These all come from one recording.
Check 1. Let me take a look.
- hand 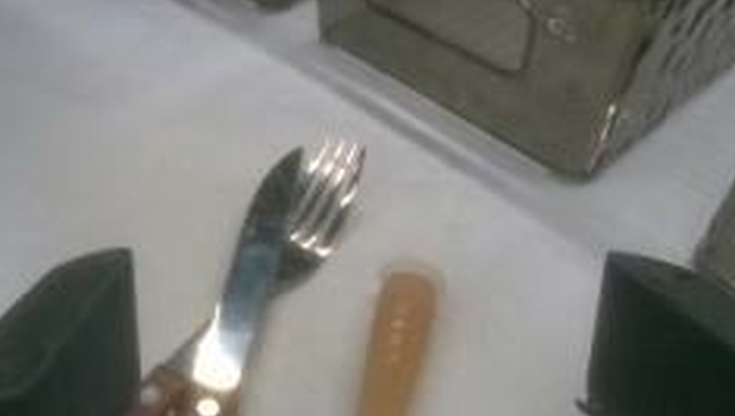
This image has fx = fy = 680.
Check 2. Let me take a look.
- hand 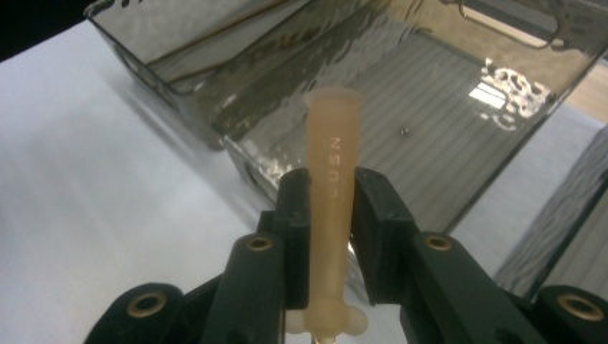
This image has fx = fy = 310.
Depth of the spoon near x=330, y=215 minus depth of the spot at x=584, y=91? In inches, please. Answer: -7.7 in
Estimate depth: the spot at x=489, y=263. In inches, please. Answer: 8.5 in
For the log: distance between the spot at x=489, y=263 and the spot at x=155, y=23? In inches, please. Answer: 14.6 in
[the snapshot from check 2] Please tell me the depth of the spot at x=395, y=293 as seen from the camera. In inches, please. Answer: 3.0 in
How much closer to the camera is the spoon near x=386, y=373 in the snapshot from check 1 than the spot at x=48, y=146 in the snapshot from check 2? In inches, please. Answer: 4.1 in
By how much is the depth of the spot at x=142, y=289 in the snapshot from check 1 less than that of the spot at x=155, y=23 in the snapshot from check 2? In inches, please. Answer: 3.8 in
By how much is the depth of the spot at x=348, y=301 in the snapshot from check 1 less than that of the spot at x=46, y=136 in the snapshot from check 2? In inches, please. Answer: 3.1 in
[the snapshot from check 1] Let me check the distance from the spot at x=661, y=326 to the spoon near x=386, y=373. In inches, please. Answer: 4.4 in
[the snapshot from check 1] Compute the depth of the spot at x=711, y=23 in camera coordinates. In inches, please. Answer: 10.4 in
